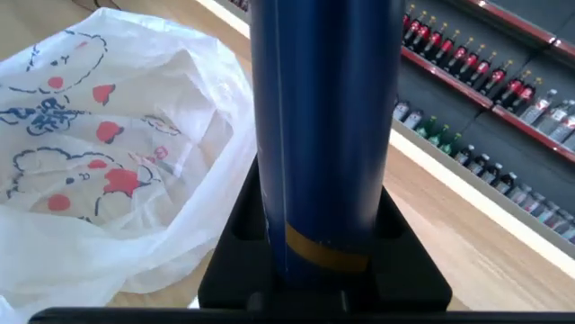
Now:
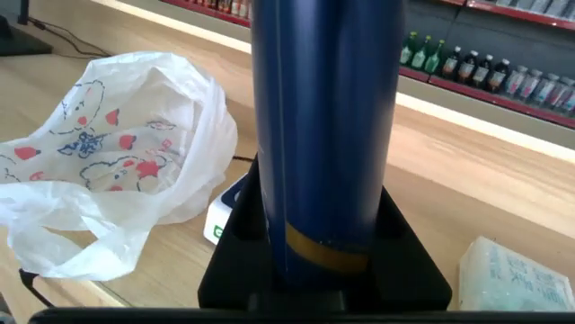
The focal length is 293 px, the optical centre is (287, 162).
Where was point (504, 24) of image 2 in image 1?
[519, 140]
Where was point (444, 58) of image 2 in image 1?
[455, 150]
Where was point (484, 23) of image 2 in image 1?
[501, 132]
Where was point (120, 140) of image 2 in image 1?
[100, 127]
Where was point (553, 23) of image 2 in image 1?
[567, 156]
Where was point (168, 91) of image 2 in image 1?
[188, 86]
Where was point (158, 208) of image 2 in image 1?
[113, 274]
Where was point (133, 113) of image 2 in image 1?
[132, 98]
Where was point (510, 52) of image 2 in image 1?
[518, 168]
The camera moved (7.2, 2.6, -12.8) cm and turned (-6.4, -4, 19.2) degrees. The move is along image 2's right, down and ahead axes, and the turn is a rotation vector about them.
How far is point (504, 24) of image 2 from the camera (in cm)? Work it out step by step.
Same point in image 1: (519, 140)
Lens distortion: small
With the camera's turn undone = (519, 140) rotated by (6.4, 4, -19.2) degrees = (534, 19)
Disparity in x = 534 − 504 = 30 px
Pixels from centre = 534 − 287 = 247 px
Depth = (focal length × move right − pixels from centre × move ahead) / disparity = (293 × 7.2 − 247 × (-12.8)) / 30 = (2109.6 − (-3161.6)) / 30 = 5271.2 / 30 = 175.7 cm
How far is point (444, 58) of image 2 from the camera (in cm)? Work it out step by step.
Same point in image 1: (455, 150)
Lens distortion: small
With the camera's turn undone = (455, 150) rotated by (6.4, 4, -19.2) degrees = (467, 54)
Disparity in x = 467 − 444 = 23 px
Pixels from centre = 467 − 287 = 180 px
Depth = (focal length × move right − pixels from centre × move ahead) / disparity = (293 × 7.2 − 180 × (-12.8)) / 23 = (2109.6 − (-2304)) / 23 = 4413.6 / 23 = 191.9 cm
